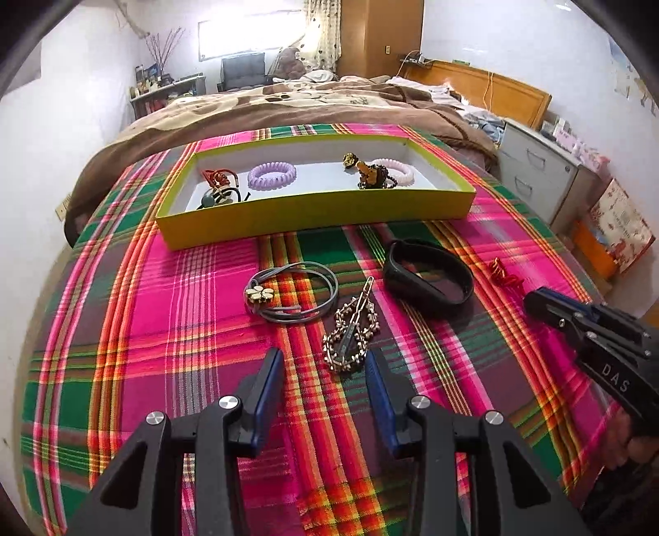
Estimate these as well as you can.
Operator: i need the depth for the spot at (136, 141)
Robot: about 53.5 centimetres
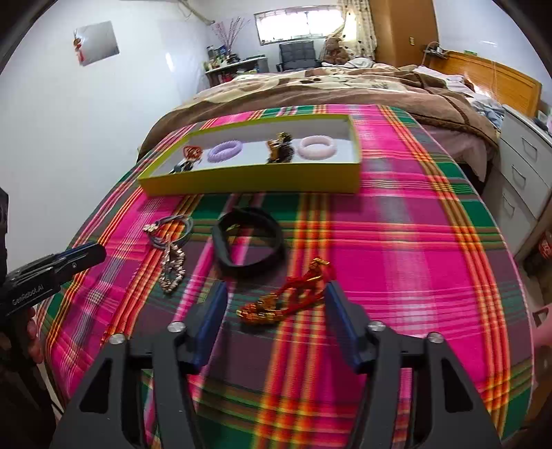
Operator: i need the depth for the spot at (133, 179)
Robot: about 33.1 centimetres
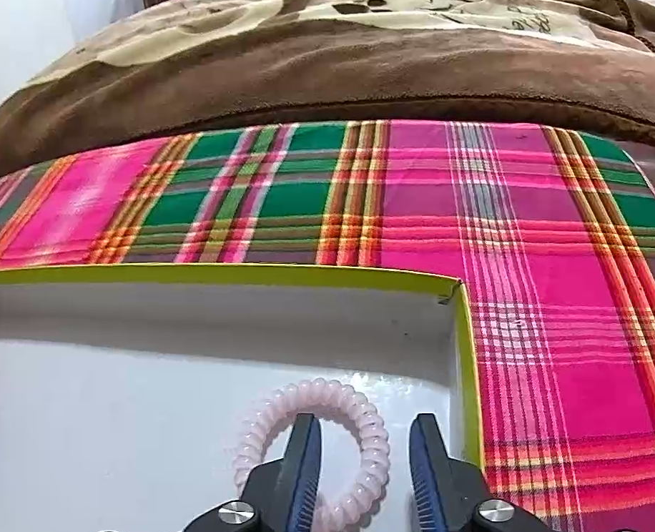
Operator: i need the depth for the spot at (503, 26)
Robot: about 78.3 centimetres
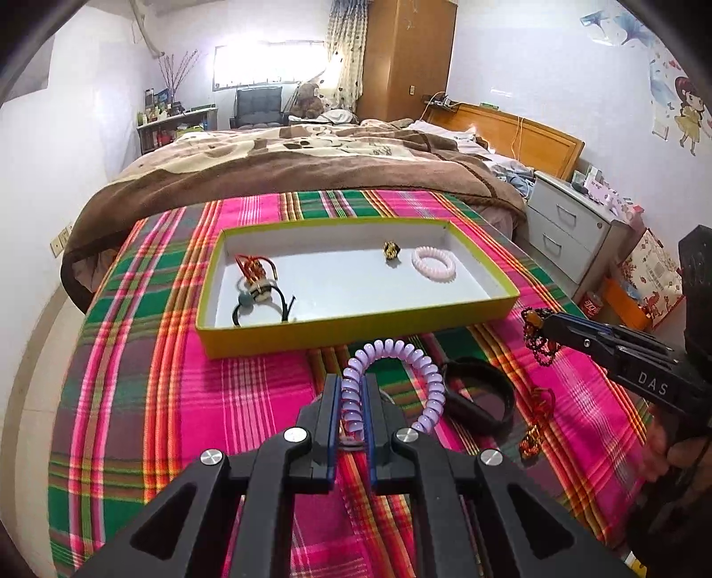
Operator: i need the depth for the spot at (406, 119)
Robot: about 187.6 centimetres
